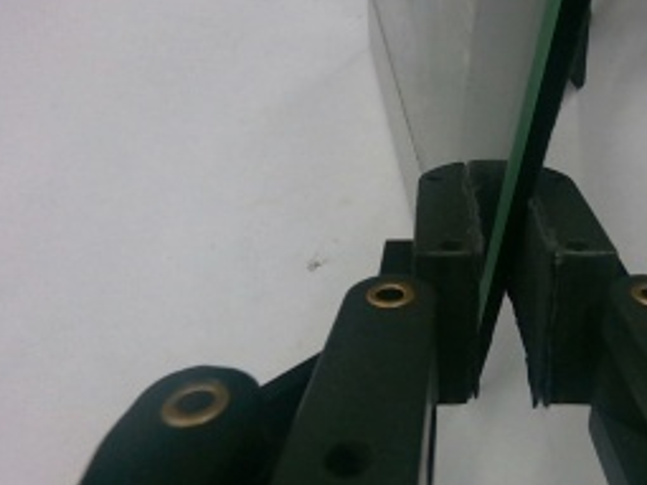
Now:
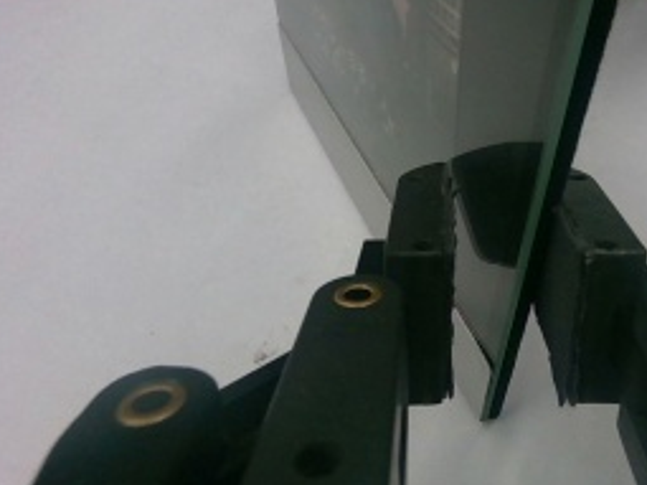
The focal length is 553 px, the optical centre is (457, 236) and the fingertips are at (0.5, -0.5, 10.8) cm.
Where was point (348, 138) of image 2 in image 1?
[400, 102]
